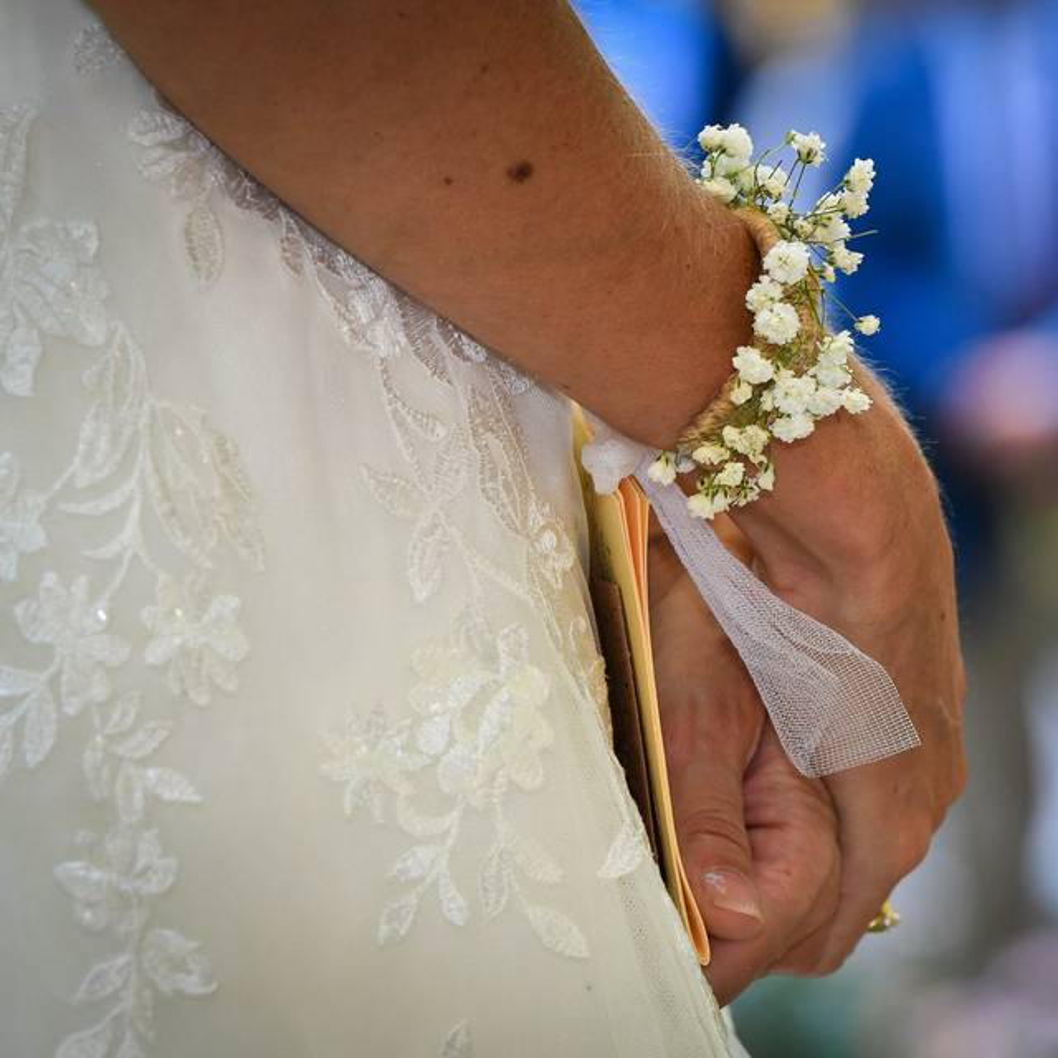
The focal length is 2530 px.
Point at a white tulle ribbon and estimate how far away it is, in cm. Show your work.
Location: (772, 635)
Edge pixels: (590, 424), (881, 757)
Size in pixels = sqrt((881 - 590)^2 + (757 - 424)^2) = 442 px
Physical size ≈ 11.3 cm
Depth = focal length * physical size / size in pixels = 2530 * 11.3 / 442 = 64.7 cm
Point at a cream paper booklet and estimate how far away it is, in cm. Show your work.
Location: (633, 668)
Edge pixels: (579, 415), (703, 961)
Size in pixels = sqrt((703 - 579)^2 + (961 - 415)^2) = 560 px
Physical size ≈ 13.7 cm
Depth = focal length * physical size / size in pixels = 2530 * 13.7 / 560 = 61.9 cm
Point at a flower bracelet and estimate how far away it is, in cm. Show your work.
Location: (779, 316)
Edge pixels: (743, 505), (809, 134)
Size in pixels = sqrt((809 - 743)^2 + (505 - 134)^2) = 377 px
Physical size ≈ 9.2 cm
Depth = focal length * physical size / size in pixels = 2530 * 9.2 / 377 = 61.7 cm
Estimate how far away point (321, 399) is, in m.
0.55
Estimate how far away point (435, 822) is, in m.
0.53
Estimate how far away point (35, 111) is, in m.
0.54
